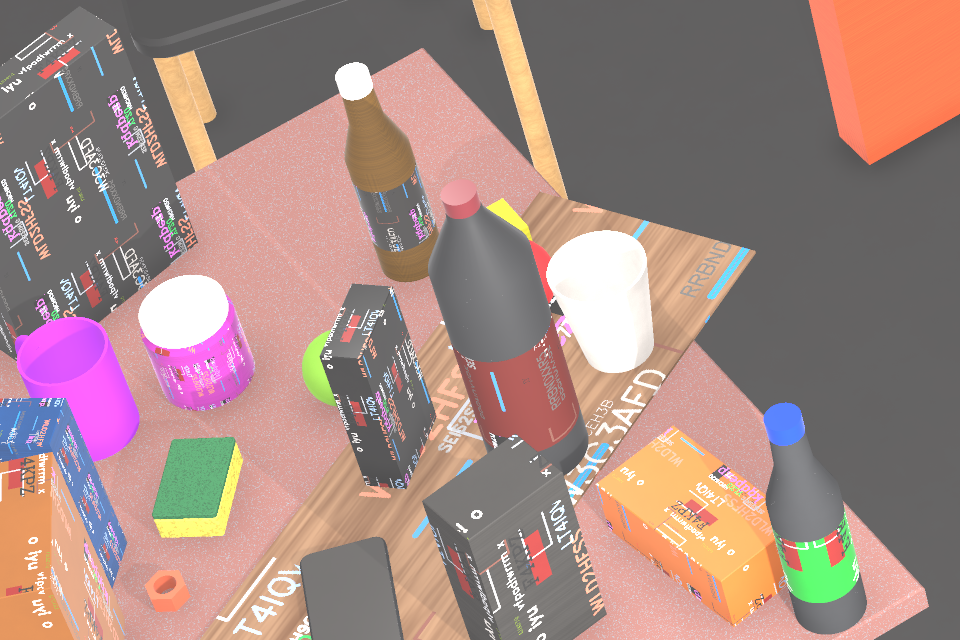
Query: Work out how far the bottle at <504, 331> is from the camera's viewpoint. Measure in metres.
Result: 3.55m
Query: Pixel <643, 36> and the bottle at <504, 331>: distance, in metres?
Result: 1.87m
Query: So how far away from us is the mug at <81, 379> in this picture, in metres?
Result: 3.75m
Query: Has the box at <515, 548> got more than 6m of space between it and the camera?
Result: No
